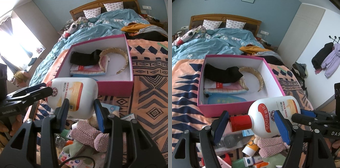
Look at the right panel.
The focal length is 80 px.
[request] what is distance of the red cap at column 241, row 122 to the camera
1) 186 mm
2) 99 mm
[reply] 2
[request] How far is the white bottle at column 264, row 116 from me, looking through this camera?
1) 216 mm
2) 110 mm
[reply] 2
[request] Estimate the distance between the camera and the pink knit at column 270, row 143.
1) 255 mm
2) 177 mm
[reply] 2
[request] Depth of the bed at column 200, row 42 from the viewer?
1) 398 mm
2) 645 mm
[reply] 2
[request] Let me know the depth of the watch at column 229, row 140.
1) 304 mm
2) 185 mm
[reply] 2
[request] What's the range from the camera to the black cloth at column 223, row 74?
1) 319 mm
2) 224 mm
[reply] 1
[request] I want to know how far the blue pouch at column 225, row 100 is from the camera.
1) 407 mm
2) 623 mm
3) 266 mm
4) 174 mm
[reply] 3
